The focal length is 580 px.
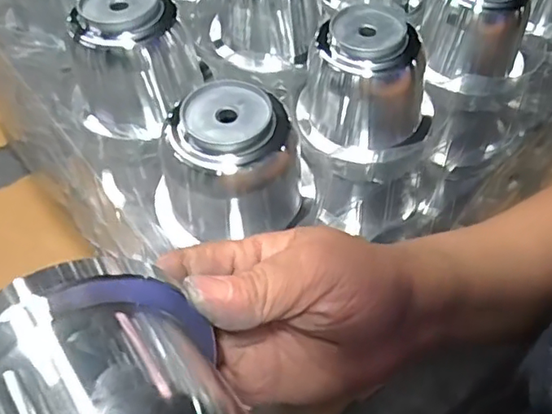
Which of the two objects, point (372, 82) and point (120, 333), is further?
point (372, 82)

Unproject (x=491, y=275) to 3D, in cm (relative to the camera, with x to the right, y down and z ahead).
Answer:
(10.3, 3.3, 26.8)

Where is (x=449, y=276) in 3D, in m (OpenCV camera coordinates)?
(0.078, 0.031, 0.256)

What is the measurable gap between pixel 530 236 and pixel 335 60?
143 mm

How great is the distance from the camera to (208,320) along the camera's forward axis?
0.21 meters

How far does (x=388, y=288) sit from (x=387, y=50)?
149mm

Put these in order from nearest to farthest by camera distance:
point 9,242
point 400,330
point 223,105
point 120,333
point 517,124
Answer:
point 120,333
point 400,330
point 223,105
point 517,124
point 9,242

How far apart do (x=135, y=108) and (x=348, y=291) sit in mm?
210

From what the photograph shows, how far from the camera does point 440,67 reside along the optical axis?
410 millimetres

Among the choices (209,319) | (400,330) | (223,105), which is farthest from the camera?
(223,105)

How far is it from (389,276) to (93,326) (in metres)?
0.11

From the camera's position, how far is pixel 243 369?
0.25 m

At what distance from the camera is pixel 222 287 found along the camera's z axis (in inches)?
8.57

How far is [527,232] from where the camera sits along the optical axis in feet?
0.94

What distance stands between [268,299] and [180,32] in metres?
0.21

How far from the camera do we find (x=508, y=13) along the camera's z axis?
0.36 metres

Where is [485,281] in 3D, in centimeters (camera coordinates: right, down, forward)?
(9.9, 3.5, 26.6)

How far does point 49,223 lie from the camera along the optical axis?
0.60 m

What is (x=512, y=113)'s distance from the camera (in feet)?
1.66

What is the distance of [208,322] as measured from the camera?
0.698 ft

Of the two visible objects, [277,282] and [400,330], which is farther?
[400,330]

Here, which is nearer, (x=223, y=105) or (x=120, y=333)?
(x=120, y=333)

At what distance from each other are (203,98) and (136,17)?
0.245ft
